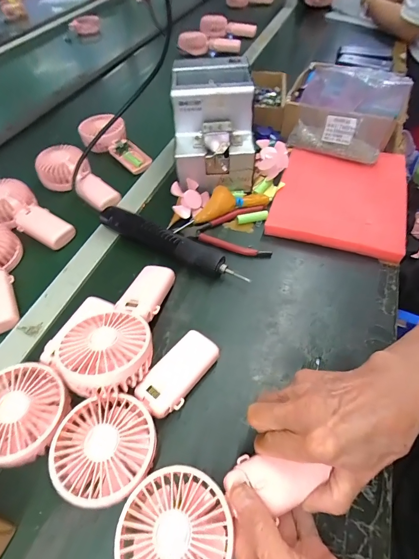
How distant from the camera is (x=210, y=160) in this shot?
18.93 inches

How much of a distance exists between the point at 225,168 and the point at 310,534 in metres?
0.45

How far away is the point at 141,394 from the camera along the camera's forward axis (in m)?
0.31

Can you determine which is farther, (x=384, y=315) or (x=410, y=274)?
(x=410, y=274)

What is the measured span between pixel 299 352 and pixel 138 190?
14.96 inches

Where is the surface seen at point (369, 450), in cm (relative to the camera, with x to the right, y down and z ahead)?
(11.6, 12.4, 22.8)

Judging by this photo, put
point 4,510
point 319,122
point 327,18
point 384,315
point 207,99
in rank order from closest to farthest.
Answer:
point 4,510 < point 384,315 < point 207,99 < point 319,122 < point 327,18

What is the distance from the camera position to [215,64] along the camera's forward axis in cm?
49.9

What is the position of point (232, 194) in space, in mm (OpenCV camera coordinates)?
(37, -136, 503)

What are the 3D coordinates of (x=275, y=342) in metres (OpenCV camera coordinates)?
(0.078, 0.075, 0.374)

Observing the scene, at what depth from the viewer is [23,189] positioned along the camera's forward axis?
1.687 ft

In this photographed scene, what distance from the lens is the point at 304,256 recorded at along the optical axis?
0.46 meters

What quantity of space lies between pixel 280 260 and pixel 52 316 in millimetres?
315

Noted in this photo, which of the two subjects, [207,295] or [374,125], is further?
[374,125]

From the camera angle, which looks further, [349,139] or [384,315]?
[349,139]

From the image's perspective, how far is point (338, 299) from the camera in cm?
41.3

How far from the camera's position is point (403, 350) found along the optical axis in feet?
0.89

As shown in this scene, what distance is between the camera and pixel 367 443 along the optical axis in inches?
8.94

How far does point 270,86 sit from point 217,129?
324 millimetres

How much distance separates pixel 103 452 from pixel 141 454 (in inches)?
1.26

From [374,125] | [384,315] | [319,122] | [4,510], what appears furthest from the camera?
[319,122]

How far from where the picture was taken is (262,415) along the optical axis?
0.27 metres

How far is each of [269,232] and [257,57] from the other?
841 mm
